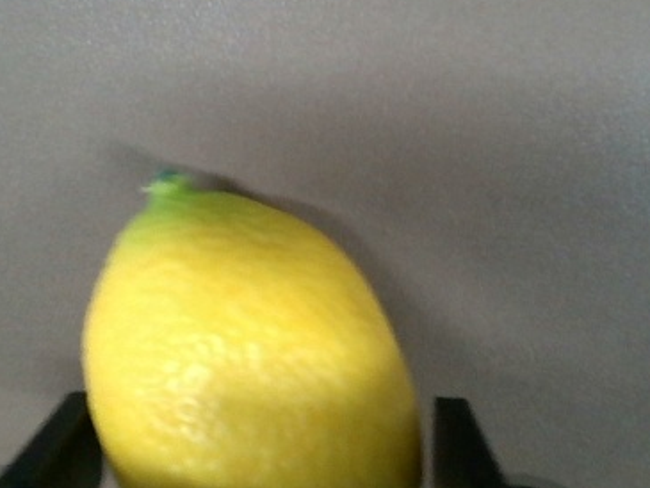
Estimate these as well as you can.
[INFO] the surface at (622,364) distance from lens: 174 mm.
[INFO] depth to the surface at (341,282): 136 mm.
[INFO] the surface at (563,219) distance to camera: 164 mm.
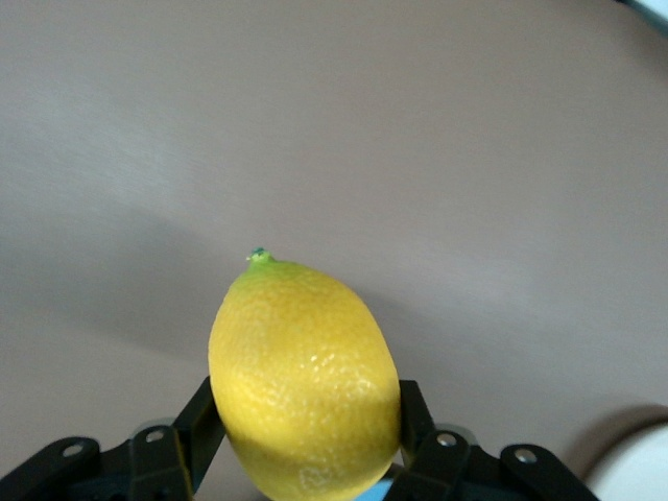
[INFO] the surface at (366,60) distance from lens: 270 mm.
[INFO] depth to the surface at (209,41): 251 mm.
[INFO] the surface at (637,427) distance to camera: 325 mm.
